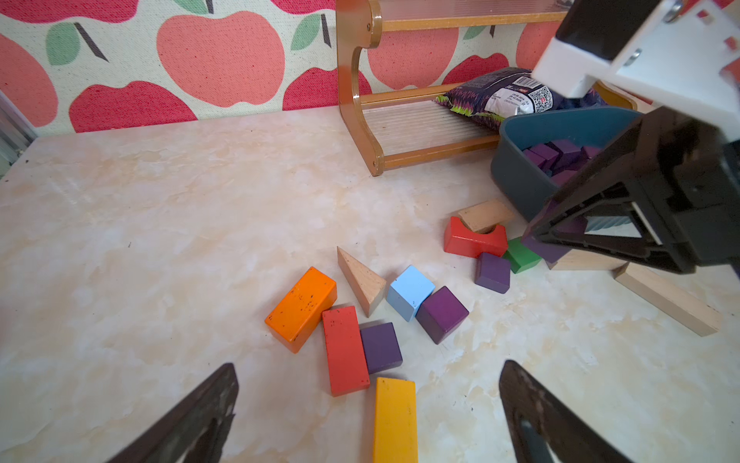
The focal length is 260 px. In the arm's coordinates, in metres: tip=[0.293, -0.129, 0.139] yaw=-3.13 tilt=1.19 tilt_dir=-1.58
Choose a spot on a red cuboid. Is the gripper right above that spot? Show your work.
Red cuboid: pixel (343, 350)
Where the gripper would land: (358, 422)
Offset right in the image ≈ -0.013 m
Offset up in the image ≈ 0.042 m
Image right, in the arm's axes = (cos(yaw), sin(yaw)) = (cos(-3.13), sin(-3.13)) = (-1.000, -0.012)
Image up, in the arm's axes = (-sin(yaw), cos(yaw)) = (0.012, -1.000)
Move = offset right × image right + offset up × image up = -0.013 × (-1.000, -0.012) + 0.042 × (0.012, -1.000) = (0.014, -0.042) m
Target = tip + move = (0.293, -0.129) + (0.014, -0.042) = (0.307, -0.171) m
Length of the move = √(0.014² + (-0.042)²) = 0.044 m
Lined up (within 0.02 m)? 0.044 ≥ 0.02, so no
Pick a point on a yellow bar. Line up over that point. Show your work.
Yellow bar: pixel (394, 420)
Where the gripper would land: (358, 422)
Offset right in the image ≈ 0.025 m
Offset up in the image ≈ -0.001 m
Image right, in the arm's axes = (cos(yaw), sin(yaw)) = (cos(-3.13), sin(-3.13)) = (-1.000, -0.012)
Image up, in the arm's axes = (-sin(yaw), cos(yaw)) = (0.012, -1.000)
Move = offset right × image right + offset up × image up = 0.025 × (-1.000, -0.012) + (-0.001) × (0.012, -1.000) = (-0.025, 0.001) m
Target = tip + move = (0.293, -0.129) + (-0.025, 0.001) = (0.268, -0.128) m
Length of the move = √((-0.025)² + 0.001²) = 0.025 m
Lined up to begin with (within 0.02 m)? 0.025 ≥ 0.02, so no
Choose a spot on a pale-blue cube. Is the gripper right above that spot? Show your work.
Pale-blue cube: pixel (409, 292)
Where the gripper would land: (358, 422)
Offset right in the image ≈ 0.043 m
Offset up in the image ≈ 0.084 m
Image right, in the arm's axes = (cos(yaw), sin(yaw)) = (cos(-3.13), sin(-3.13)) = (-1.000, -0.012)
Image up, in the arm's axes = (-sin(yaw), cos(yaw)) = (0.012, -1.000)
Move = offset right × image right + offset up × image up = 0.043 × (-1.000, -0.012) + 0.084 × (0.012, -1.000) = (-0.042, -0.085) m
Target = tip + move = (0.293, -0.129) + (-0.042, -0.085) = (0.251, -0.214) m
Length of the move = √((-0.042)² + (-0.085)²) = 0.095 m
Lined up (within 0.02 m)? 0.095 ≥ 0.02, so no
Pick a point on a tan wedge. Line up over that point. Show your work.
Tan wedge: pixel (360, 282)
Where the gripper would land: (358, 422)
Offset right in the image ≈ 0.000 m
Offset up in the image ≈ 0.092 m
Image right, in the arm's axes = (cos(yaw), sin(yaw)) = (cos(-3.13), sin(-3.13)) = (-1.000, -0.012)
Image up, in the arm's axes = (-sin(yaw), cos(yaw)) = (0.012, -1.000)
Move = offset right × image right + offset up × image up = 0.000 × (-1.000, -0.012) + 0.092 × (0.012, -1.000) = (0.001, -0.092) m
Target = tip + move = (0.293, -0.129) + (0.001, -0.092) = (0.294, -0.221) m
Length of the move = √(0.001² + (-0.092)²) = 0.092 m
Lined up to begin with (within 0.02 m)? 0.092 ≥ 0.02, so no
